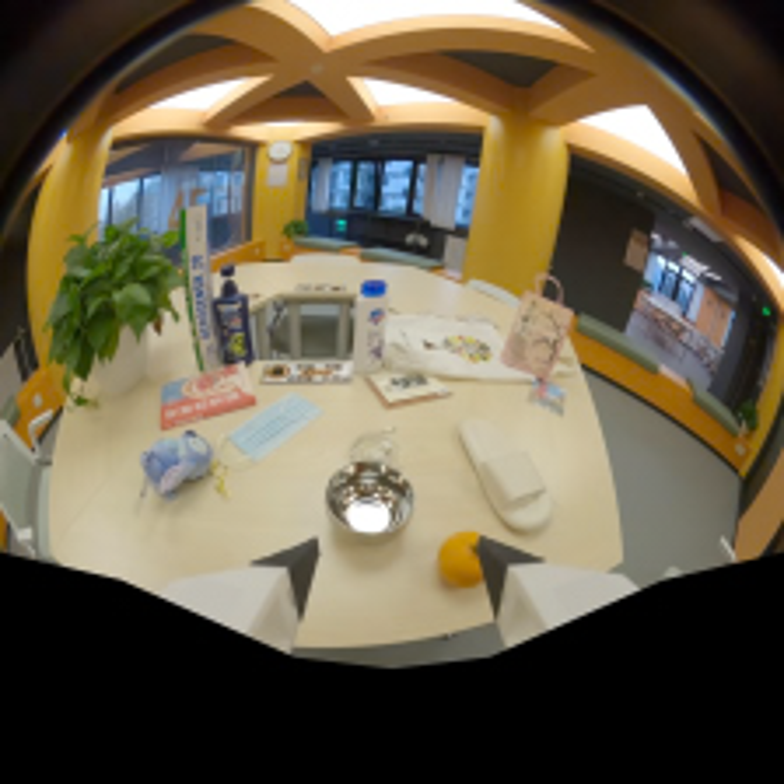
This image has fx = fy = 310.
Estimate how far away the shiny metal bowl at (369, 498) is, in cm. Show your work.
True size ≈ 11.0 cm
Edges: (327, 497), (411, 497)
Size in pixels = 411 - 327 = 84 px
Distance = focal length · true size / size in pixels = 310 · 11.0 / 84 = 40.6 cm
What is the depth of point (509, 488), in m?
0.413
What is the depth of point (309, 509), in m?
0.405
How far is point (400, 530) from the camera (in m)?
0.363
